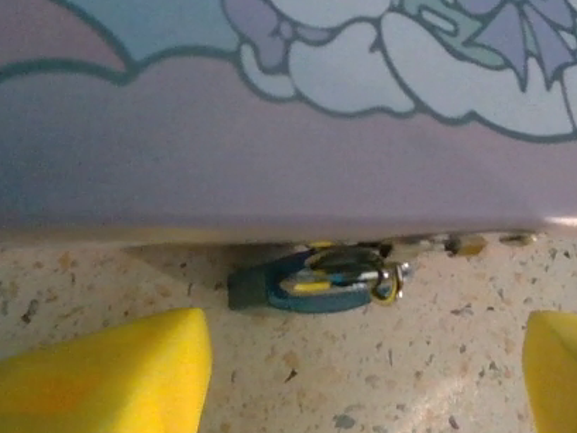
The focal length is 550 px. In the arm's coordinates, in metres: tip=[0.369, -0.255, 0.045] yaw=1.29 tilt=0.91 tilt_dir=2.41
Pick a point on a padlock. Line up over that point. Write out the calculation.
Padlock: pixel (319, 281)
Going straight down, the gripper lands at: (297, 333)
Gap right in the picture ≈ -0.012 m, after correcting for the viewing angle (in raw pixels, the point is right of the landing spot)
Gap up in the picture ≈ 0.009 m
Picture right, in the arm's axes = (cos(yaw), sin(yaw)) = (cos(1.29), sin(1.29)) = (0.277, 0.961)
Picture up, in the arm's axes = (-sin(yaw), cos(yaw)) = (-0.961, 0.277)
Move = gap right · picture right + gap up · picture up = -0.012 · (0.277, 0.961) + 0.009 · (-0.961, 0.277) = (-0.012, -0.009) m
Target = tip + move = (0.369, -0.255) + (-0.012, -0.009) = (0.357, -0.264) m
Length of the move = √((-0.012)² + (-0.009)²) = 0.015 m
Already lined up (within 0.02 m)? 0.015 < 0.02, so yes
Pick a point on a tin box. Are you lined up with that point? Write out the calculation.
Tin box: pixel (120, 140)
Going straight down, the gripper lands at: (297, 333)
Gap right in the picture ≈ -0.045 m
Gap up in the picture ≈ 0.016 m
Picture right, in the arm's axes = (cos(yaw), sin(yaw)) = (cos(1.29), sin(1.29)) = (0.277, 0.961)
Picture up, in the arm's axes = (-sin(yaw), cos(yaw)) = (-0.961, 0.277)
Move = gap right · picture right + gap up · picture up = -0.045 · (0.277, 0.961) + 0.016 · (-0.961, 0.277) = (-0.028, -0.039) m
Target = tip + move = (0.369, -0.255) + (-0.028, -0.039) = (0.341, -0.294) m
Length of the move = √((-0.028)² + (-0.039)²) = 0.048 m
Lined up (within 0.02 m)? 0.048 ≥ 0.02, so no
